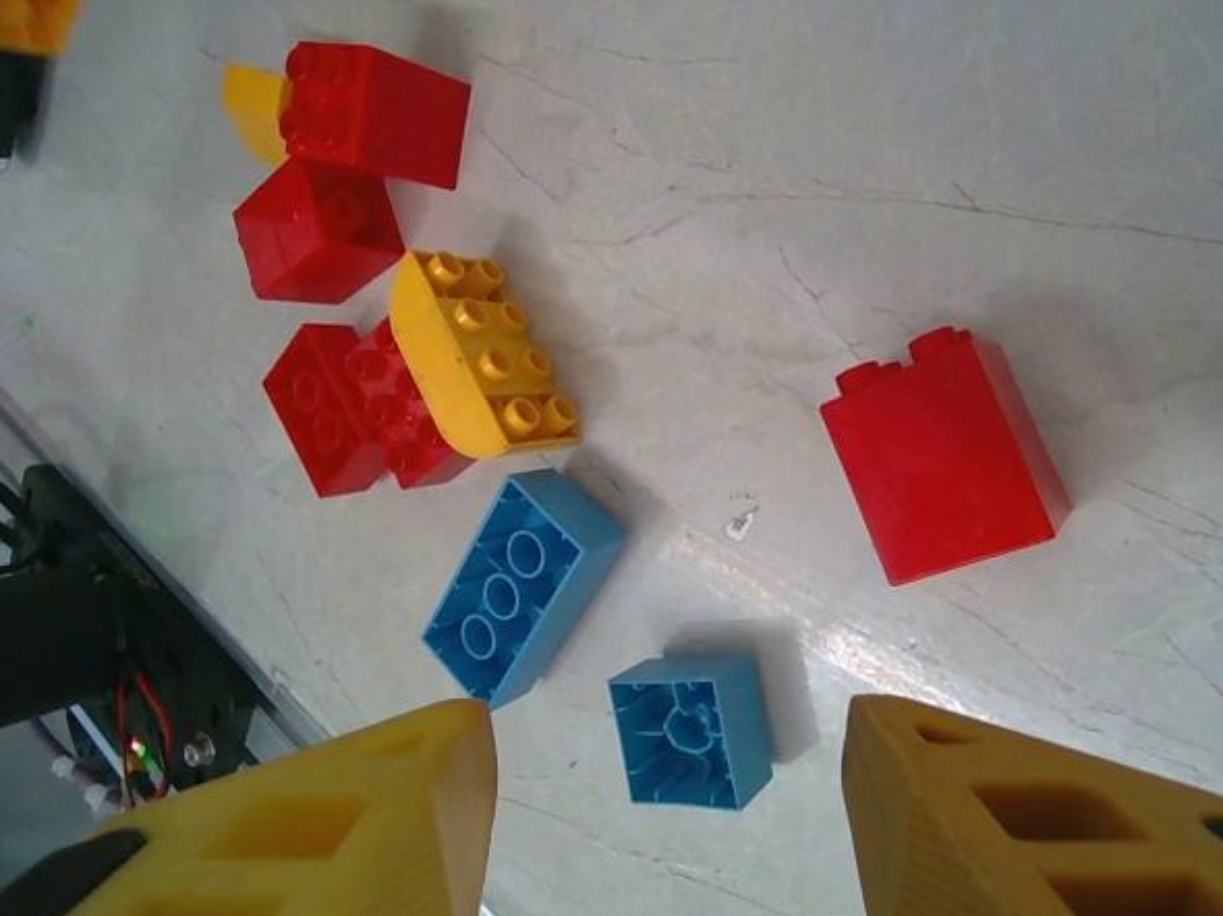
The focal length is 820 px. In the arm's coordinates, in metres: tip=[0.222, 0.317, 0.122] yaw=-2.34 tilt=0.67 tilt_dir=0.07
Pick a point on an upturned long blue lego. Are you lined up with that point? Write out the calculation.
Upturned long blue lego: at (525, 583)
Going straight down, the gripper lands at: (909, 574)
Gap right in the picture ≈ -0.100 m
Gap up in the picture ≈ -0.008 m
Picture right, in the arm's axes = (cos(yaw), sin(yaw)) = (cos(-2.34), sin(-2.34)) = (-0.696, -0.718)
Picture up, in the arm's axes = (-sin(yaw), cos(yaw)) = (0.718, -0.696)
Move = gap right × picture right + gap up × picture up = -0.100 × (-0.696, -0.718) + (-0.008) × (0.718, -0.696) = (0.064, 0.077) m
Goal = tip + move = (0.222, 0.317) + (0.064, 0.077) = (0.286, 0.394) m
Length of the move = √(0.064² + 0.077²) = 0.100 m
Lined up (within 0.02 m)? 0.100 ≥ 0.02, so no
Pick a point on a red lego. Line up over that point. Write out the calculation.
Red lego: at (944, 456)
Going straight down, the gripper lands at: (909, 574)
Gap right in the picture ≈ 0.015 m
Gap up in the picture ≈ 0.029 m
Picture right, in the arm's axes = (cos(yaw), sin(yaw)) = (cos(-2.34), sin(-2.34)) = (-0.696, -0.718)
Picture up, in the arm's axes = (-sin(yaw), cos(yaw)) = (0.718, -0.696)
Move = gap right × picture right + gap up × picture up = 0.015 × (-0.696, -0.718) + 0.029 × (0.718, -0.696) = (0.010, -0.031) m
Goal = tip + move = (0.222, 0.317) + (0.010, -0.031) = (0.232, 0.286) m
Length of the move = √(0.010² + (-0.031)²) = 0.033 m
Lined up already (within 0.02 m)? 0.033 ≥ 0.02, so no
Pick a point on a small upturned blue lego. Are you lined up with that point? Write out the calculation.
Small upturned blue lego: at (691, 732)
Going straight down, the gripper lands at: (909, 574)
Gap right in the picture ≈ -0.053 m
Gap up in the picture ≈ -0.043 m
Picture right, in the arm's axes = (cos(yaw), sin(yaw)) = (cos(-2.34), sin(-2.34)) = (-0.696, -0.718)
Picture up, in the arm's axes = (-sin(yaw), cos(yaw)) = (0.718, -0.696)
Move = gap right × picture right + gap up × picture up = -0.053 × (-0.696, -0.718) + (-0.043) × (0.718, -0.696) = (0.006, 0.068) m
Goal = tip + move = (0.222, 0.317) + (0.006, 0.068) = (0.228, 0.385) m
Length of the move = √(0.006² + 0.068²) = 0.068 m
Lined up (within 0.02 m)? 0.068 ≥ 0.02, so no
